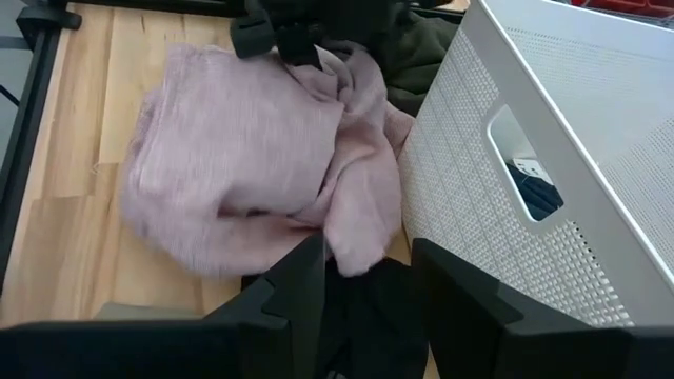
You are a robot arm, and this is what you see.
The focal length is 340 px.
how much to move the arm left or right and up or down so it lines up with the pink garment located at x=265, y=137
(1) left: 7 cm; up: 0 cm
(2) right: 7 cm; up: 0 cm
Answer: (1)
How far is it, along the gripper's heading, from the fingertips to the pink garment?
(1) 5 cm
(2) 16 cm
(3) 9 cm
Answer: (2)
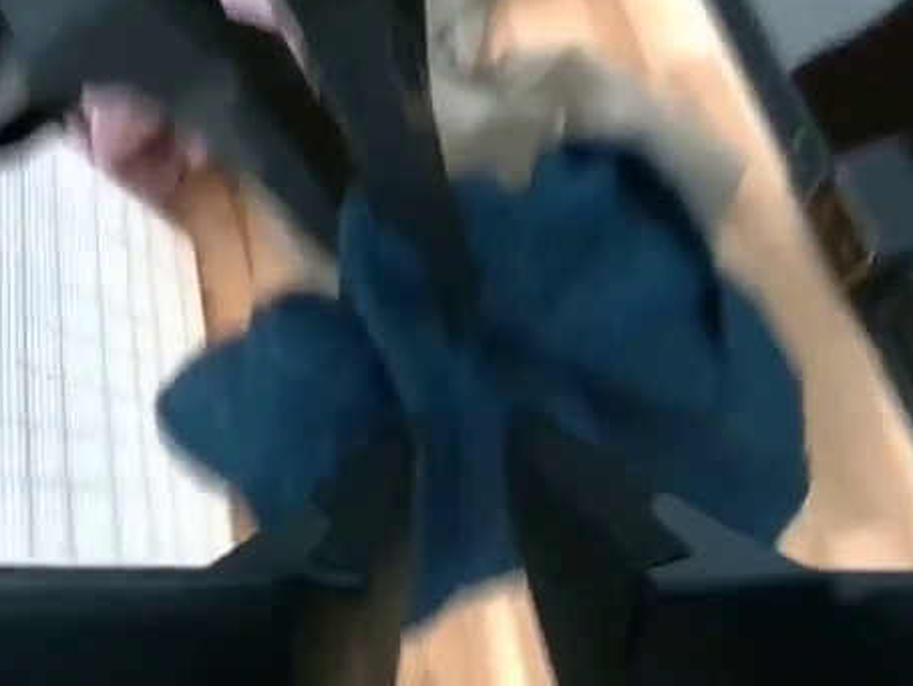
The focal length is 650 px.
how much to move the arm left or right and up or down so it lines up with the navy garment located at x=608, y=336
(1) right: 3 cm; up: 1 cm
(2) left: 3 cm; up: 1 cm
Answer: (1)
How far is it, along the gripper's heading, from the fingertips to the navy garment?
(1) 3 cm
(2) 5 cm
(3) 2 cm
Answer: (1)
